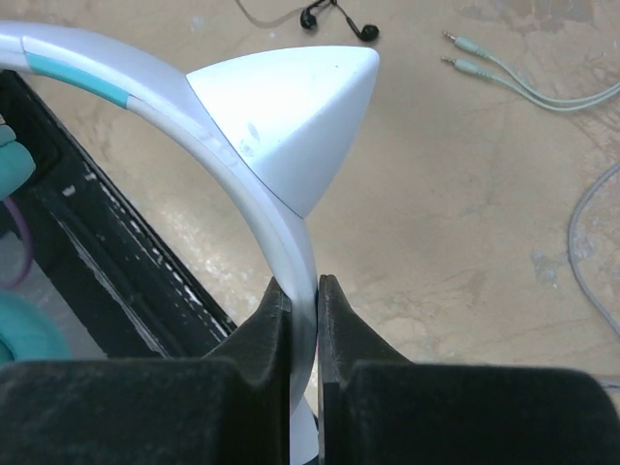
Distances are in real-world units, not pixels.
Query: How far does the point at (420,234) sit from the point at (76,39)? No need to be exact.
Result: 34 centimeters
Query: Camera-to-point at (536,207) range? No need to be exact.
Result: 38 centimeters
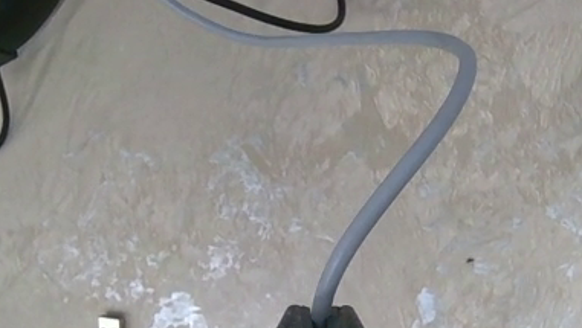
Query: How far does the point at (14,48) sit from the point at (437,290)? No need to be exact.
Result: 22 centimeters
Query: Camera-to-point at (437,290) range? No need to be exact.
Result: 29 centimeters
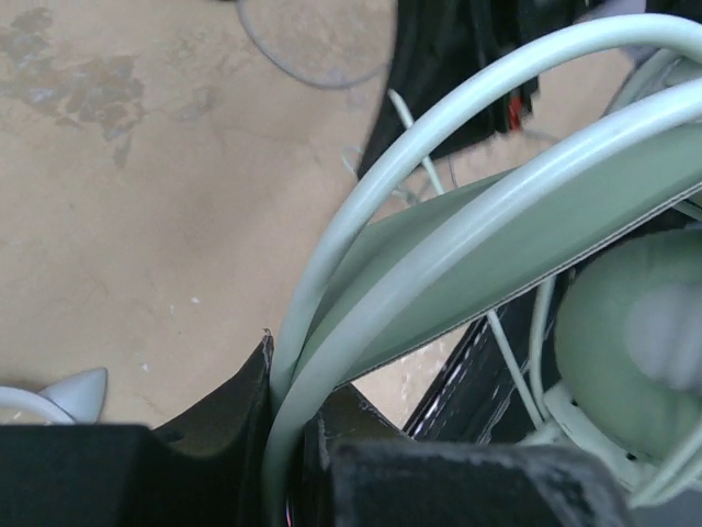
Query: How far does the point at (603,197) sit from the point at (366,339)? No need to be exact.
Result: 6 centimeters
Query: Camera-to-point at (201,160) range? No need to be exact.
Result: 45 centimeters
